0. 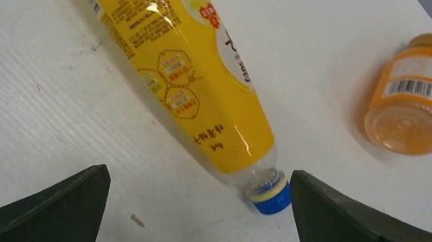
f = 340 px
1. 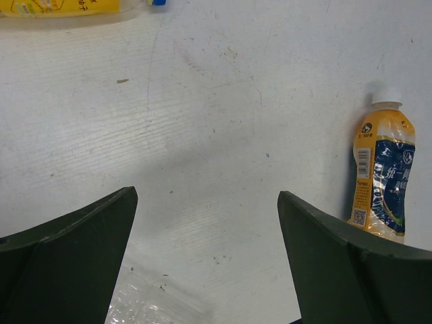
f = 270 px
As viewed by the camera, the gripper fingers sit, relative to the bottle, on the left.
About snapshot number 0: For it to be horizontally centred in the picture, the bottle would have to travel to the left.
